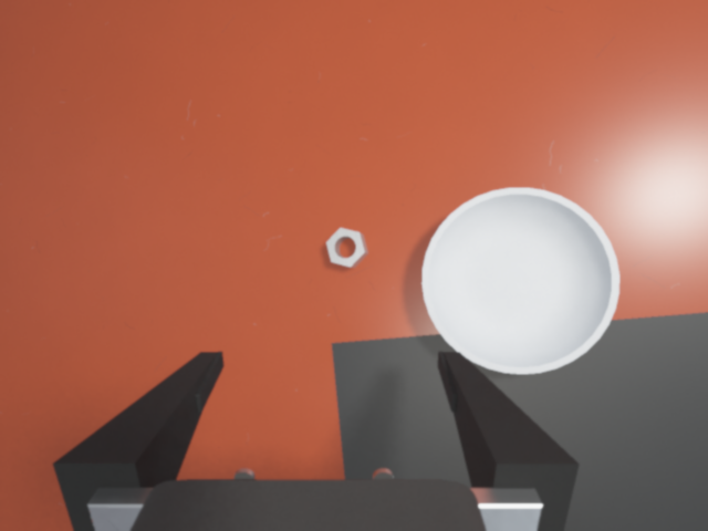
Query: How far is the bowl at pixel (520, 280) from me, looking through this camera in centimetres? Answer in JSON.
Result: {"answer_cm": 22.4}
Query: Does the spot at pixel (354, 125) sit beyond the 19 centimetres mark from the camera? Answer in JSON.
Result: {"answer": true}
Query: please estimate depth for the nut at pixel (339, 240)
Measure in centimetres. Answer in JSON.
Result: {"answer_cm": 24.5}
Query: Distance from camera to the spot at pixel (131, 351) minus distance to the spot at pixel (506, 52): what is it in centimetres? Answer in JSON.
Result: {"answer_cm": 4.5}
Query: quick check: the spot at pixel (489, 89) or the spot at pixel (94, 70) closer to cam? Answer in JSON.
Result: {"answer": "spot at pixel (489, 89)"}
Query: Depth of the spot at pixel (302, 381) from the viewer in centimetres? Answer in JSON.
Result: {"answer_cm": 25.3}
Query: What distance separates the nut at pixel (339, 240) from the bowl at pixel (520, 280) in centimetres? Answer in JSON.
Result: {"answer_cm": 9.7}
